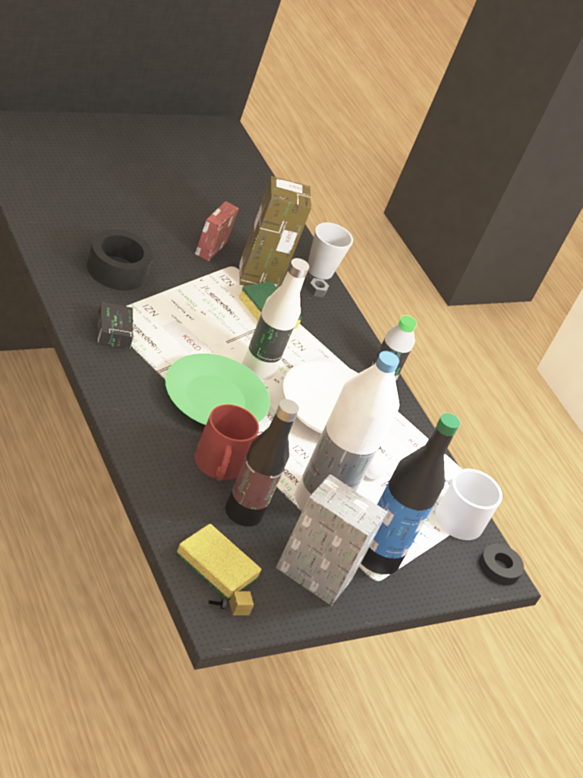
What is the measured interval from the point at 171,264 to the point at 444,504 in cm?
68.4

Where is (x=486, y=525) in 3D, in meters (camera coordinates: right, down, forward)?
(0.313, 0.219, 2.308)

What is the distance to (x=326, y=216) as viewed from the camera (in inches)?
159.62

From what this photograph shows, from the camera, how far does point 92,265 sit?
248.5 cm

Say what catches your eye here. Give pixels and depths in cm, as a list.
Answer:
- bottle (410, 498): 208.3 cm
- sponge (218, 561): 207.7 cm

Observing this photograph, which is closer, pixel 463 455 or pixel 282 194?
pixel 282 194

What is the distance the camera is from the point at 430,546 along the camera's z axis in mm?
2270

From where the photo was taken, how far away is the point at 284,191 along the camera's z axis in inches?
98.65

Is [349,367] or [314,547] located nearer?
[314,547]

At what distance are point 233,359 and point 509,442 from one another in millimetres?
1334

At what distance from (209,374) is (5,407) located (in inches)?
34.57

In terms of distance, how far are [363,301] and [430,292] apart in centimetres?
22.6

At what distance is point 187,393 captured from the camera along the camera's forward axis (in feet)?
7.699

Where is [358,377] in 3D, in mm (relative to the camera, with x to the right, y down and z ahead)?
(98, -16, 2098)

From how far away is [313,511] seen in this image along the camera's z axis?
2.045 metres

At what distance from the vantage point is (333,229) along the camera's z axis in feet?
8.844

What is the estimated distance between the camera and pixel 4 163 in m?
2.655
